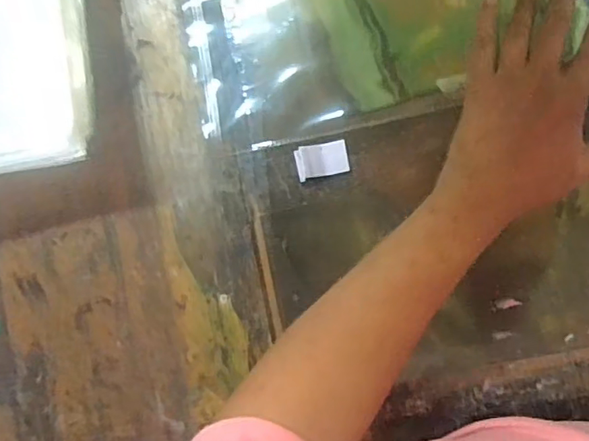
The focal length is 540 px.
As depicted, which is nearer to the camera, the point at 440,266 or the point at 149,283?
the point at 440,266

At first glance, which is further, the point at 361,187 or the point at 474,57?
the point at 361,187

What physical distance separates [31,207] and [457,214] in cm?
38.0

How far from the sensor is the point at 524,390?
1.285ft

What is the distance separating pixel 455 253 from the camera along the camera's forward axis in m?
0.35

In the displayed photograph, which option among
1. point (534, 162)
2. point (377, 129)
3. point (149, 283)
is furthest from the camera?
point (149, 283)

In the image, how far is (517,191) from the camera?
354mm

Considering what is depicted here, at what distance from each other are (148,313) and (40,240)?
12.4 centimetres

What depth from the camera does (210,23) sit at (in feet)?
1.53

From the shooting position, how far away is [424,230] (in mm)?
350

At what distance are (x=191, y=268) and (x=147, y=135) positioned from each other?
12.3 centimetres

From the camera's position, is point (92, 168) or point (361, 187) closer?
point (361, 187)

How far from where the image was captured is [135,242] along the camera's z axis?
0.48 meters

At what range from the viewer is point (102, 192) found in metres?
0.49

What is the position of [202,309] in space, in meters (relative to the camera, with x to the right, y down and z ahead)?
(-0.075, 0.074, 0.467)

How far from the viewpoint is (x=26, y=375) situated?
0.52 meters

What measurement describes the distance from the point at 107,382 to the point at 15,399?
0.09 meters

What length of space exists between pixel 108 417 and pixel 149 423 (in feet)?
0.14

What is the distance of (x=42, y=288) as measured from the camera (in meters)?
0.51

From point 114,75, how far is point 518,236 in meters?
0.44

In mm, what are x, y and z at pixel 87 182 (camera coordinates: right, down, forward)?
(-180, -35, 497)

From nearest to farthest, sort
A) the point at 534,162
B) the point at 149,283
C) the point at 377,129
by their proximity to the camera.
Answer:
the point at 534,162 → the point at 377,129 → the point at 149,283

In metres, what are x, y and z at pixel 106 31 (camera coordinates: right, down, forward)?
(-0.165, -0.169, 0.490)
